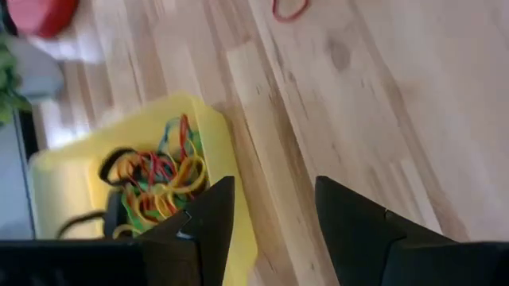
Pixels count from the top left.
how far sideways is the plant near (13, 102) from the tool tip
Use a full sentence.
Centering the tool tip on the plant near (13, 102) calls for a sideways translation of 31.7 cm left.

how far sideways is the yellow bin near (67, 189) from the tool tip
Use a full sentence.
Centering the tool tip on the yellow bin near (67, 189) calls for a sideways translation of 26.6 cm left.

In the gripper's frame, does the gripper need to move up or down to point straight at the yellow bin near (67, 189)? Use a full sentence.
In the gripper's own frame, pointing straight at the yellow bin near (67, 189) requires the gripper to move down.

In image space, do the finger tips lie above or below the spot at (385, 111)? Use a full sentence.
In the image, the finger tips are below the spot at (385, 111).

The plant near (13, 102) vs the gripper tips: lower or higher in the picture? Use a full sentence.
The plant near (13, 102) is higher in the picture.

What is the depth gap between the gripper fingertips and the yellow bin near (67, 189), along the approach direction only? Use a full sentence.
Along the gripper's pointing direction, the yellow bin near (67, 189) lies ahead of the fingertips by 20.6 cm.

